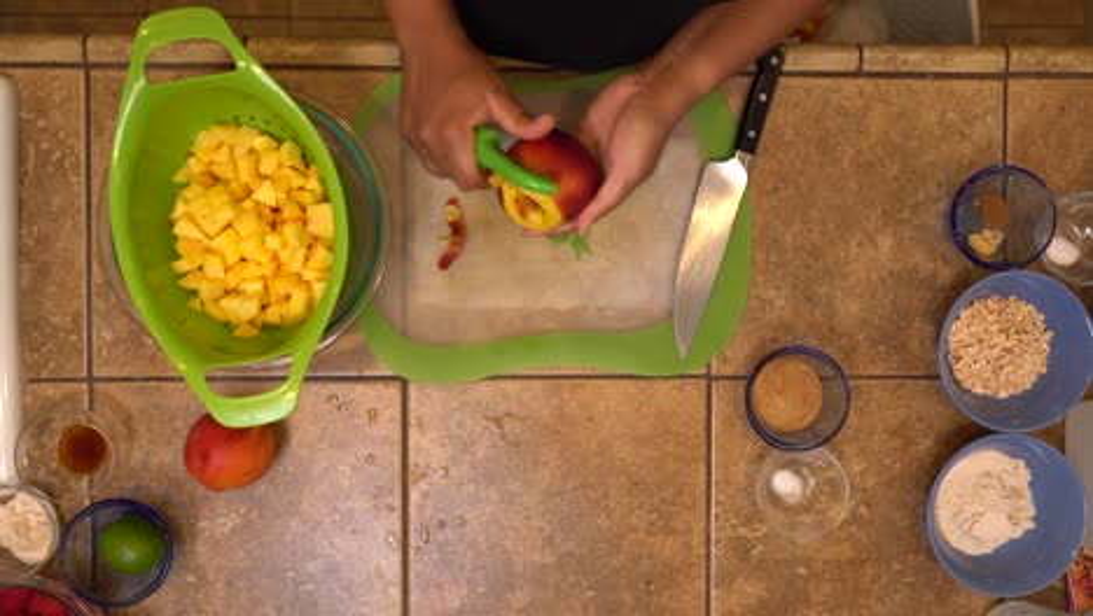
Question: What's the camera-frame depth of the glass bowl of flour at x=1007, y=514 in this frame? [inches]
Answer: I'd say 59.7 in.

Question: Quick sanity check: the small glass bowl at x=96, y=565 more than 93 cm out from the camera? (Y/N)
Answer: Y

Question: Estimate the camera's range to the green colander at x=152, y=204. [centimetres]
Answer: It's about 141.7 cm away.

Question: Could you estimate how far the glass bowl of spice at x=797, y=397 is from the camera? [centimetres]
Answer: I'd say 151.0 cm.

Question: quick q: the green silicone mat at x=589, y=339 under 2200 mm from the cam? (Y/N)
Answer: Y

